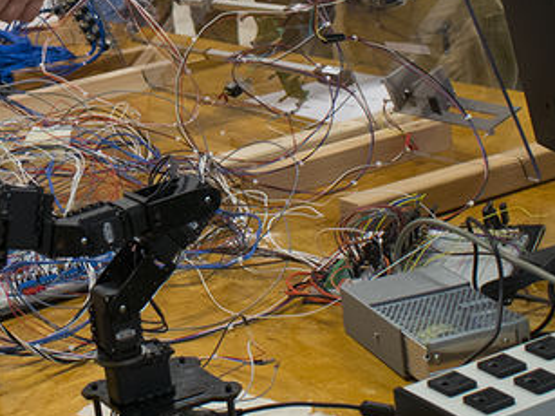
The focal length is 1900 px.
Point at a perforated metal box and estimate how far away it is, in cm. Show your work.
Position in the image: (425, 321)
Endpoints: (342, 312), (526, 330)
Apparent size = √((526 − 342)² + (330 − 312)²) = 185 px
Physical size ≈ 18.0 cm
Depth = focal length × physical size ÷ apparent size = 1900 × 18.0 ÷ 185 = 184.9 cm
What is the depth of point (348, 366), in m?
1.846
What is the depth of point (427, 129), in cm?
235.5
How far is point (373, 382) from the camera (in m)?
1.812
